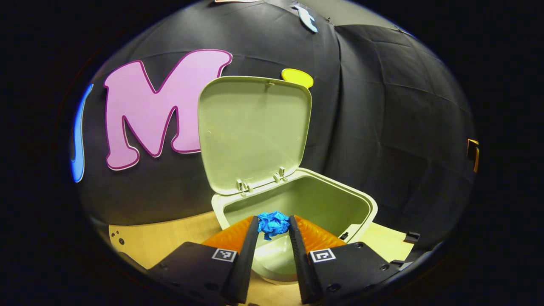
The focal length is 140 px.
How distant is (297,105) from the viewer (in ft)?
0.78

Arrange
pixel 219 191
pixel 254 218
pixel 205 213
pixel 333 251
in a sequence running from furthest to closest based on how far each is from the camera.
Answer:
pixel 205 213 > pixel 219 191 > pixel 254 218 > pixel 333 251

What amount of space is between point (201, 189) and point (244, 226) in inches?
13.65

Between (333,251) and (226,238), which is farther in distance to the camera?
(226,238)

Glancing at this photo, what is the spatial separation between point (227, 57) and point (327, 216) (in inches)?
19.41

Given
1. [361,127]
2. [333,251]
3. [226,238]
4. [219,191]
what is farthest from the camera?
[361,127]

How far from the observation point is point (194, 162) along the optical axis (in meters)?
0.34

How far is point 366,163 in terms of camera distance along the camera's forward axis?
594 mm

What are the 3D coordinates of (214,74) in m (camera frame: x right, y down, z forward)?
(-0.146, -0.236, 0.263)

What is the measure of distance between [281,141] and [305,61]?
1.450ft

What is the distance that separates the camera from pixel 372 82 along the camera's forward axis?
46.0 centimetres

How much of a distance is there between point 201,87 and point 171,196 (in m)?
0.37

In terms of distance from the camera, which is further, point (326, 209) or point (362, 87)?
point (362, 87)

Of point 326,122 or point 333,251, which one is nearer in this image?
point 333,251

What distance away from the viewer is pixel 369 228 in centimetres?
31.4

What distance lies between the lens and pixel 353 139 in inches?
24.04

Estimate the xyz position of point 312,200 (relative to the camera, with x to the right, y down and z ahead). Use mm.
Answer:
(80, 99, 254)

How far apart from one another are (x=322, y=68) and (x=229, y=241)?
704mm

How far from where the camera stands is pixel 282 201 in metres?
0.29

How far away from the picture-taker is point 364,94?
1.684 feet

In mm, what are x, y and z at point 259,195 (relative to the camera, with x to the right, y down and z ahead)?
(-24, 79, 236)

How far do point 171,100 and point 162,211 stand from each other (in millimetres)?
389

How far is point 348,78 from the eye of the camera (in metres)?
0.53
